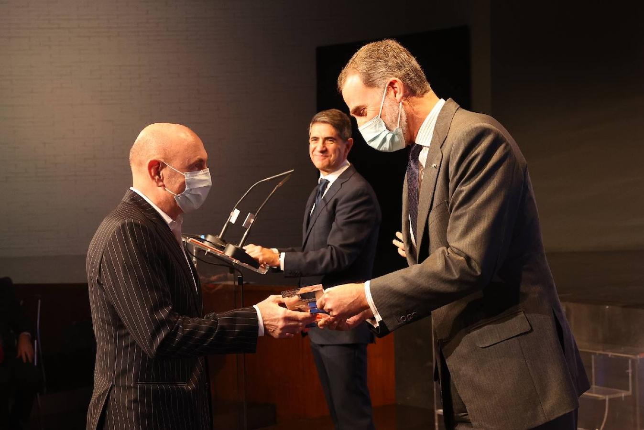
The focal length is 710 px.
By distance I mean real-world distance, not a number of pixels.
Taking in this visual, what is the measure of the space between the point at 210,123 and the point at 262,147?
0.75 metres

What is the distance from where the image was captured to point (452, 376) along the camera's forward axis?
1.68 metres

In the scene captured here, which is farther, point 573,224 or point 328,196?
point 573,224

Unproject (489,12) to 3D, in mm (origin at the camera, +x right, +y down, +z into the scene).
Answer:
(1664, -2013, 7008)

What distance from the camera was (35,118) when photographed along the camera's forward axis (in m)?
8.69

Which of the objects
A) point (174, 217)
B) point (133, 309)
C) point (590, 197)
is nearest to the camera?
point (133, 309)

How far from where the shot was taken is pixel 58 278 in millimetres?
7574

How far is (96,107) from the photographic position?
885 centimetres

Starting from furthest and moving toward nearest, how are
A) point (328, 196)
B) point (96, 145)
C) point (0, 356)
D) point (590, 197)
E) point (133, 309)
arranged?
point (96, 145) → point (590, 197) → point (0, 356) → point (328, 196) → point (133, 309)

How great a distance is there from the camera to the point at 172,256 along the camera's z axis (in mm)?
1842

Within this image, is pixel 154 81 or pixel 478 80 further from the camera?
pixel 154 81

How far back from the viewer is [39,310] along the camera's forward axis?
4.31 metres

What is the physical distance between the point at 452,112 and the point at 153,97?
7790 mm

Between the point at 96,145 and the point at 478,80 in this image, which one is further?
the point at 96,145

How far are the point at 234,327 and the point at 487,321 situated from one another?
25.7 inches

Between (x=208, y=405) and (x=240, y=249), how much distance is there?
3.17ft

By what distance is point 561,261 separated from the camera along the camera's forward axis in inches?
244

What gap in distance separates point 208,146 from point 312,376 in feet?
16.6

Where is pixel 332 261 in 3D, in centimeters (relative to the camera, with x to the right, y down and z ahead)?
(5, 21, 317)

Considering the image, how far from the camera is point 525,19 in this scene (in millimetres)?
6801

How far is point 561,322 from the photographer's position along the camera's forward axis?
5.42 ft

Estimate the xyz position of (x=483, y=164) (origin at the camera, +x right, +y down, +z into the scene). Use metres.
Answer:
(0.36, -0.11, 1.58)

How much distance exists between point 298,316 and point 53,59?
7.81 m
